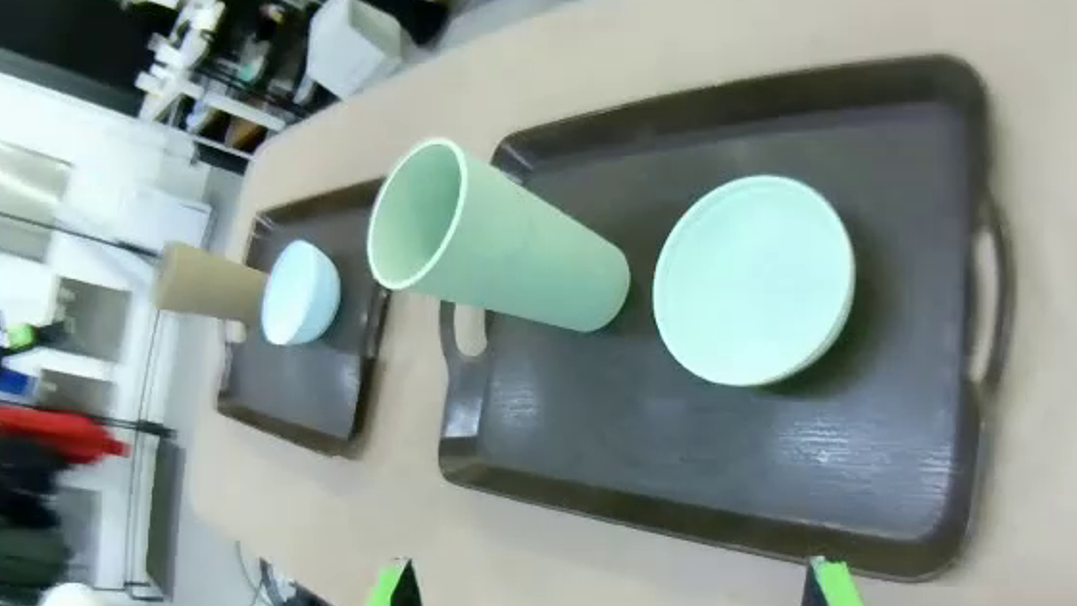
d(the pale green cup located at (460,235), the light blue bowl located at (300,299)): 0.41m
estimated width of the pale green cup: 0.07m
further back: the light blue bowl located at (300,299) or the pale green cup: the light blue bowl
